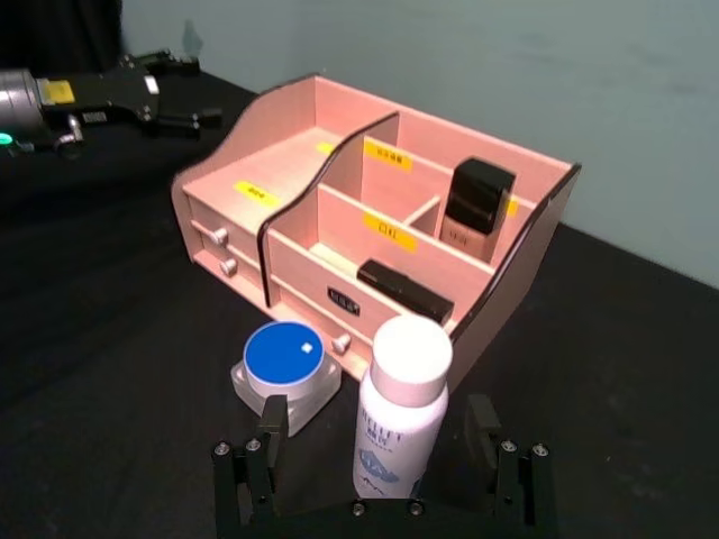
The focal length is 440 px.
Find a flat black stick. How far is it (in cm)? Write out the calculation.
Pixel: (403, 290)
Opposite edges: (361, 266), (449, 316)
Span in pixels = √((449 − 361)² + (316 − 266)²) = 101 px
True span ≈ 7.8 cm
Depth = focal length × true span / span in pixels = 440 × 7.8 / 101 = 34.0 cm
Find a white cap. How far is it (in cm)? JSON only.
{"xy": [412, 350], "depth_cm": 19.6}
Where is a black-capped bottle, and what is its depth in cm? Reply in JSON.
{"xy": [478, 202], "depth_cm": 30.5}
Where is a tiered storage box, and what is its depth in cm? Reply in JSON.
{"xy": [281, 168], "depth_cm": 41.8}
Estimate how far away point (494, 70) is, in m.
0.491
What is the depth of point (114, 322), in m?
0.375
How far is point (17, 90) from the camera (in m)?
0.361
